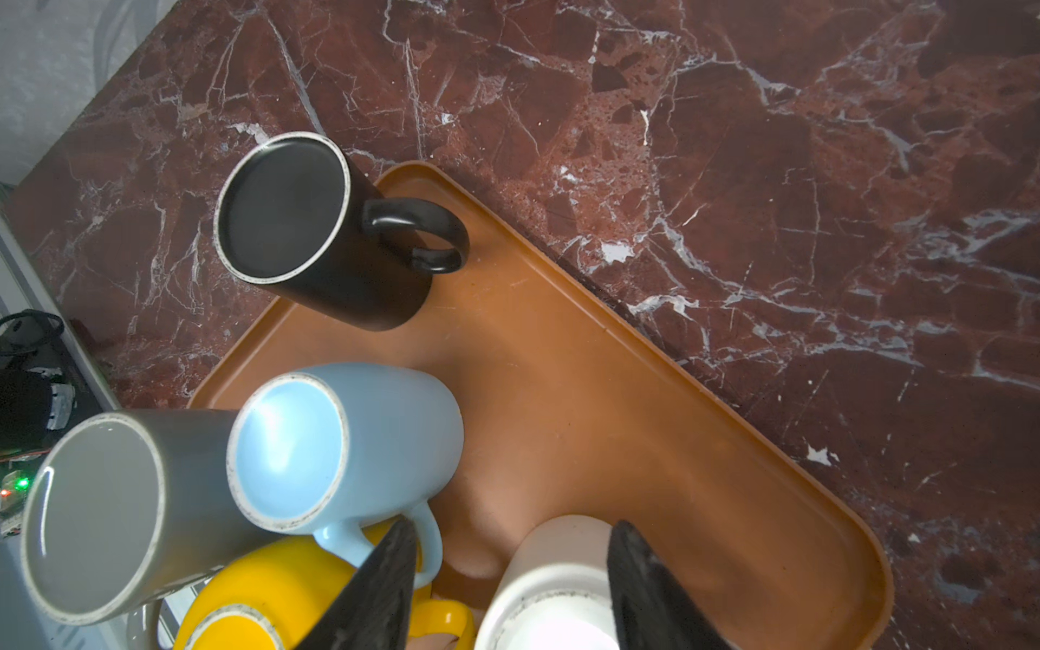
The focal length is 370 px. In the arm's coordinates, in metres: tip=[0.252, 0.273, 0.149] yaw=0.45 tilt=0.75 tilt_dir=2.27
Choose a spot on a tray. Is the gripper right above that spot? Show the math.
Tray: at (597, 434)
Where the gripper would land: (552, 473)
Gap right in the picture ≈ 0.028 m
Gap up in the picture ≈ 0.022 m
Picture right, in the arm's axes = (cos(yaw), sin(yaw)) = (cos(0.45), sin(0.45)) = (0.900, 0.435)
Picture up, in the arm's axes = (-sin(yaw), cos(yaw)) = (-0.435, 0.900)
Move = gap right × picture right + gap up × picture up = 0.028 × (0.900, 0.435) + 0.022 × (-0.435, 0.900) = (0.016, 0.032) m
Target = tip + move = (0.252, 0.273) + (0.016, 0.032) = (0.268, 0.305) m
Distance to move = √(0.016² + 0.032²) = 0.036 m
Lined up (within 0.02 m)? 0.036 ≥ 0.02, so no
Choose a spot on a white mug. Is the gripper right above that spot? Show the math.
White mug: at (550, 603)
Where the gripper would land: (552, 473)
Gap right in the picture ≈ 0.006 m
Gap up in the picture ≈ -0.034 m
Picture right, in the arm's axes = (cos(yaw), sin(yaw)) = (cos(0.45), sin(0.45)) = (0.900, 0.435)
Picture up, in the arm's axes = (-sin(yaw), cos(yaw)) = (-0.435, 0.900)
Move = gap right × picture right + gap up × picture up = 0.006 × (0.900, 0.435) + (-0.034) × (-0.435, 0.900) = (0.020, -0.028) m
Target = tip + move = (0.252, 0.273) + (0.020, -0.028) = (0.272, 0.245) m
Distance to move = √(0.020² + (-0.028)²) = 0.034 m
Lined up (within 0.02 m)? 0.034 ≥ 0.02, so no
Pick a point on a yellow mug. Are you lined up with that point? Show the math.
Yellow mug: at (261, 603)
Where the gripper would land: (552, 473)
Gap right in the picture ≈ -0.105 m
Gap up in the picture ≈ -0.036 m
Picture right, in the arm's axes = (cos(yaw), sin(yaw)) = (cos(0.45), sin(0.45)) = (0.900, 0.435)
Picture up, in the arm's axes = (-sin(yaw), cos(yaw)) = (-0.435, 0.900)
Move = gap right × picture right + gap up × picture up = -0.105 × (0.900, 0.435) + (-0.036) × (-0.435, 0.900) = (-0.079, -0.078) m
Target = tip + move = (0.252, 0.273) + (-0.079, -0.078) = (0.173, 0.195) m
Distance to move = √((-0.079)² + (-0.078)²) = 0.111 m
Lined up (within 0.02 m)? 0.111 ≥ 0.02, so no
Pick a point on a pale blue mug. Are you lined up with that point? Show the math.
Pale blue mug: at (344, 445)
Where the gripper would land: (552, 473)
Gap right in the picture ≈ -0.070 m
Gap up in the picture ≈ 0.021 m
Picture right, in the arm's axes = (cos(yaw), sin(yaw)) = (cos(0.45), sin(0.45)) = (0.900, 0.435)
Picture up, in the arm's axes = (-sin(yaw), cos(yaw)) = (-0.435, 0.900)
Move = gap right × picture right + gap up × picture up = -0.070 × (0.900, 0.435) + 0.021 × (-0.435, 0.900) = (-0.072, -0.012) m
Target = tip + move = (0.252, 0.273) + (-0.072, -0.012) = (0.180, 0.261) m
Distance to move = √((-0.072)² + (-0.012)²) = 0.073 m
Lined up (within 0.02 m)? 0.073 ≥ 0.02, so no
